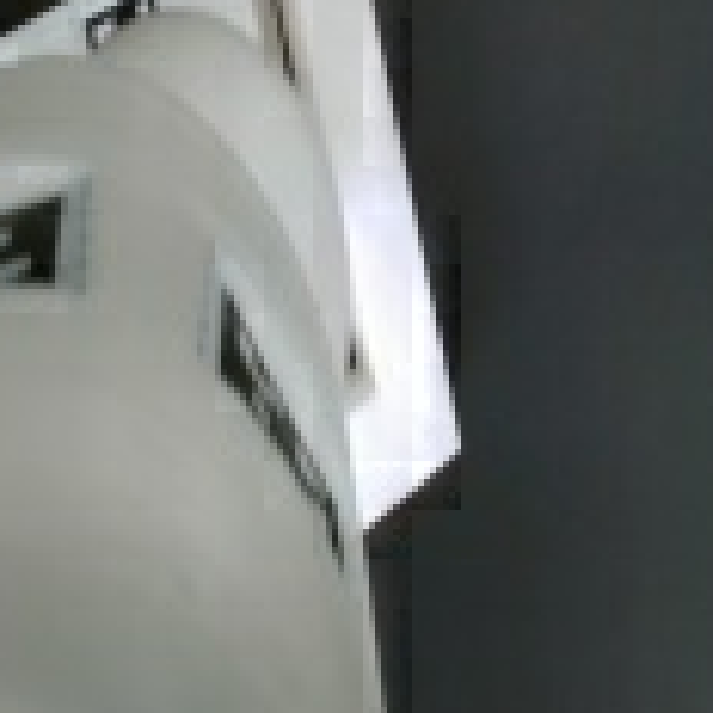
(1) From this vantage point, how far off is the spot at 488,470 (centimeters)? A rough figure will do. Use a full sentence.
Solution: Seen from the camera, the spot at 488,470 lies at a depth of 32 centimeters.
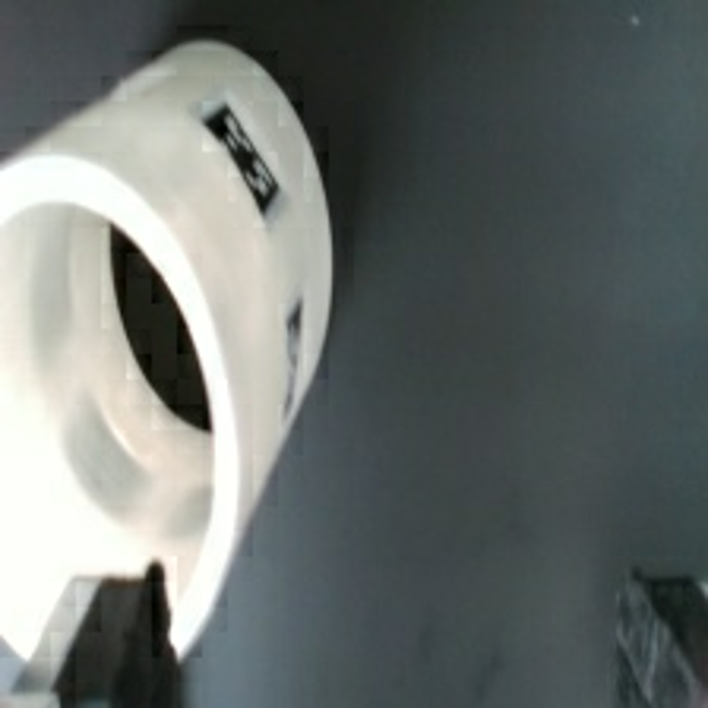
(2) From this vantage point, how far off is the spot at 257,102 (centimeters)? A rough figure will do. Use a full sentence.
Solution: Seen from the camera, the spot at 257,102 lies at a depth of 16 centimeters.
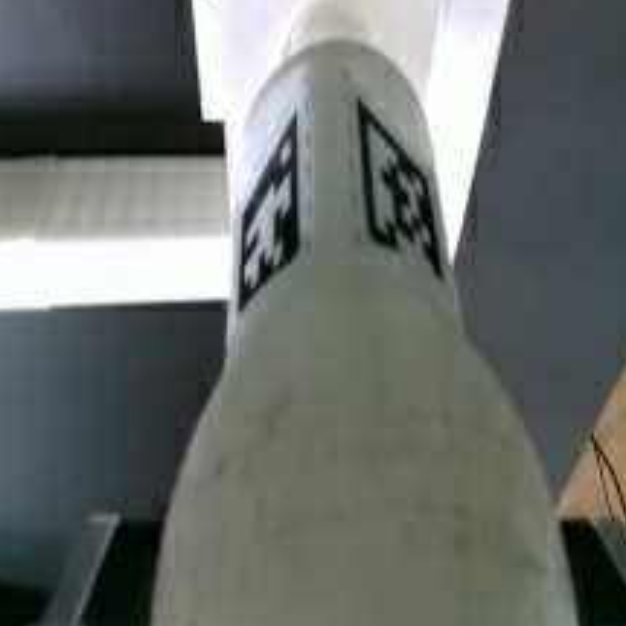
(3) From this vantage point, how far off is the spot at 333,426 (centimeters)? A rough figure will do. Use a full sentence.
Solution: Seen from the camera, the spot at 333,426 lies at a depth of 6 centimeters.
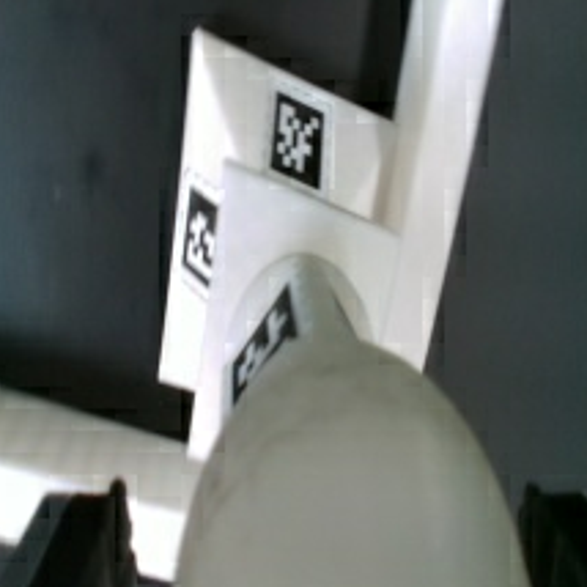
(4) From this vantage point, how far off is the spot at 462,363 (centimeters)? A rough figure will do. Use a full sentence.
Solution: Seen from the camera, the spot at 462,363 lies at a depth of 22 centimeters.
